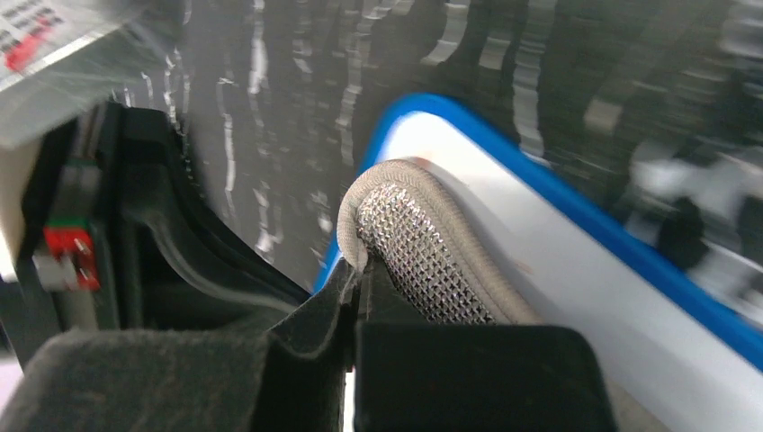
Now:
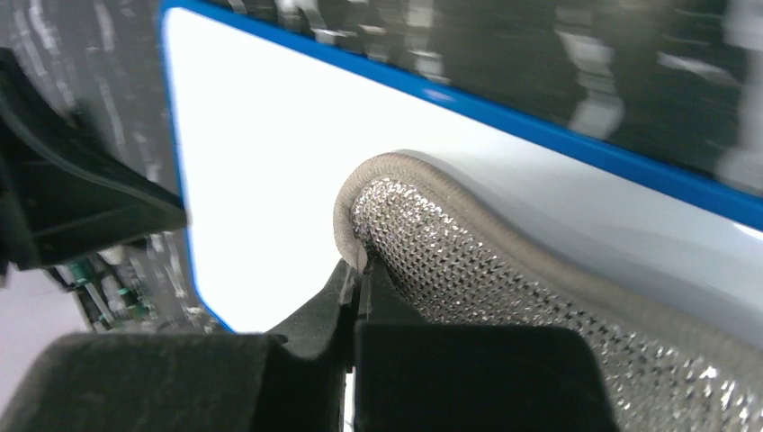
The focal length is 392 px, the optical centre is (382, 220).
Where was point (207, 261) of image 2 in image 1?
hidden
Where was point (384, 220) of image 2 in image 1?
moved
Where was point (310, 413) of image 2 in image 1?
on the gripper
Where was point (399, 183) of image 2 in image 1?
moved
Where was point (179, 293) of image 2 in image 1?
hidden
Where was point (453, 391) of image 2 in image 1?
on the gripper
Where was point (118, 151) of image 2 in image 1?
[224, 196]
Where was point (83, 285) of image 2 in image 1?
hidden
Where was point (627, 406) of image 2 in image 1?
out of view
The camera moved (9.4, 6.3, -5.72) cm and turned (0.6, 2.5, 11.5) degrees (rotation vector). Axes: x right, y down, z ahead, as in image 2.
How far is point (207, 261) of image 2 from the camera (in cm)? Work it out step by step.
Match in image 1: hidden, so can't triangulate
Estimated depth ≈ 26.9 cm
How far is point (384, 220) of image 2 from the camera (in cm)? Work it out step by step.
Match in image 1: it moved, so can't triangulate
Estimated depth ≈ 12.8 cm
